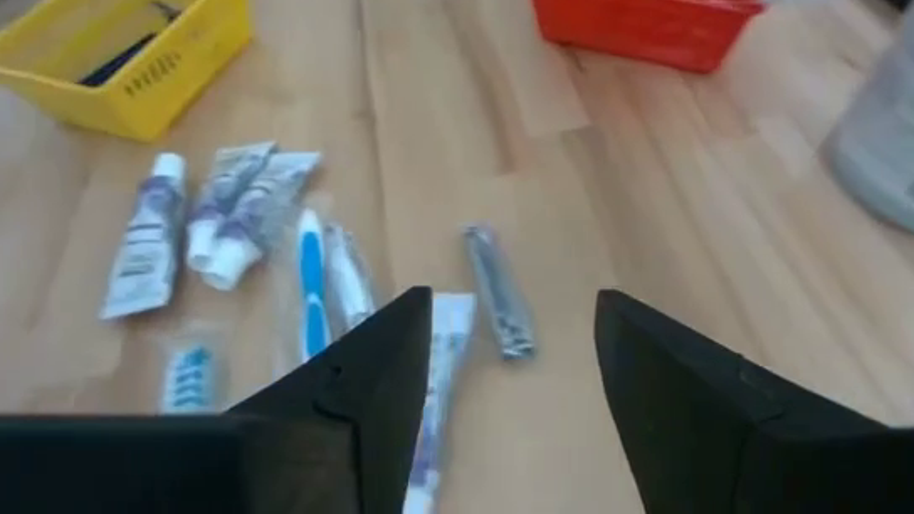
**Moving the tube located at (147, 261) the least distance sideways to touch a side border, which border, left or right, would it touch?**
Left.

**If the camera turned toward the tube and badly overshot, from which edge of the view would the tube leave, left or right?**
Right.

